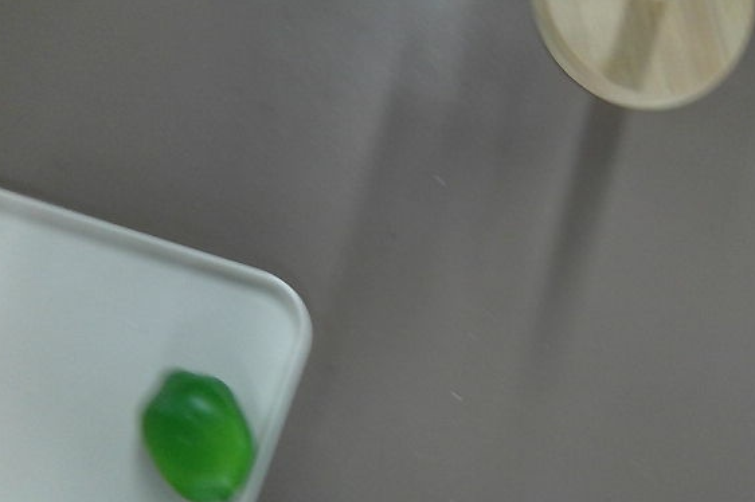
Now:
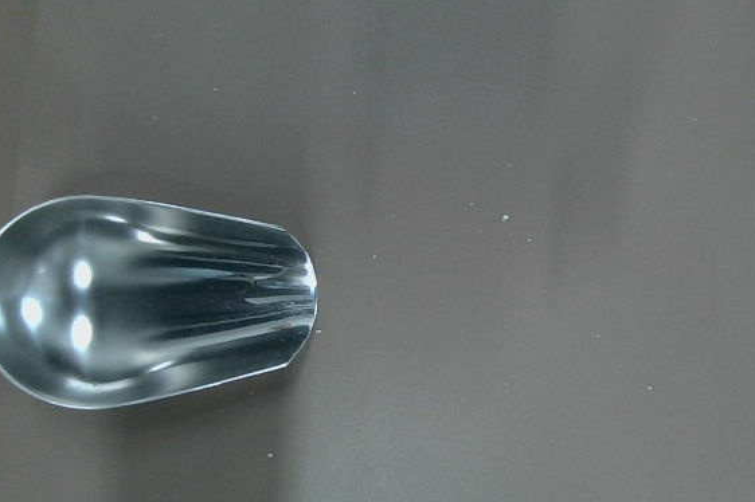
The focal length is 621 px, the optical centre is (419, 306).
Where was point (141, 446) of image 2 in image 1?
out of view
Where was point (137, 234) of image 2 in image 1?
out of view
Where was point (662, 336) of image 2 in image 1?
out of view
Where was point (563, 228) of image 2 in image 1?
out of view
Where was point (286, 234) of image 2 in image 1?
out of view
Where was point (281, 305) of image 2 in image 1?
out of view
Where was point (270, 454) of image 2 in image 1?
out of view
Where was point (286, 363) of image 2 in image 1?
out of view
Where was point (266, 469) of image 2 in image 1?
out of view
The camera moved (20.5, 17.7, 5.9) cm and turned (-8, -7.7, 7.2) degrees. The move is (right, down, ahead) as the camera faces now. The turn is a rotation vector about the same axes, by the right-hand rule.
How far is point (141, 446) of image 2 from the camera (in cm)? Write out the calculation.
In image 1: out of view, so can't triangulate
Depth ≈ 32.8 cm
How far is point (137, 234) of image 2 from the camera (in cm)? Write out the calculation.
In image 1: out of view, so can't triangulate
Depth ≈ 29.3 cm
